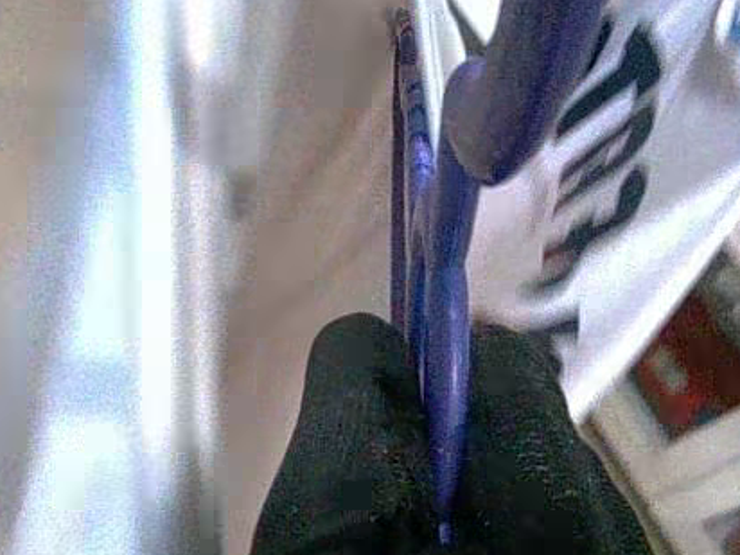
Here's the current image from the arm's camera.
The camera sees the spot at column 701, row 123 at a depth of 444 mm.
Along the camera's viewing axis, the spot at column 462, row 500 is 65 mm out.
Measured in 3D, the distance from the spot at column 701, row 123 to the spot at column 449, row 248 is 424 mm.
